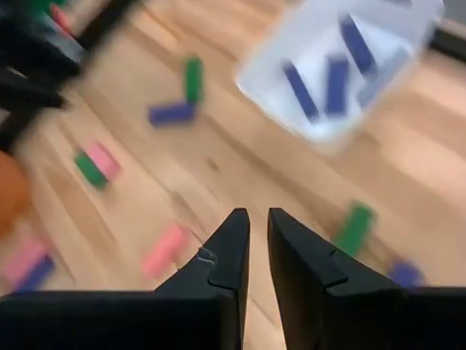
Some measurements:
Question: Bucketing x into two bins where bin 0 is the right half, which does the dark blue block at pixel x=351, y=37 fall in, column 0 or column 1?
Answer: Column 0.

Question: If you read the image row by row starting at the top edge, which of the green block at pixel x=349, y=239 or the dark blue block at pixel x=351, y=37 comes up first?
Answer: The dark blue block.

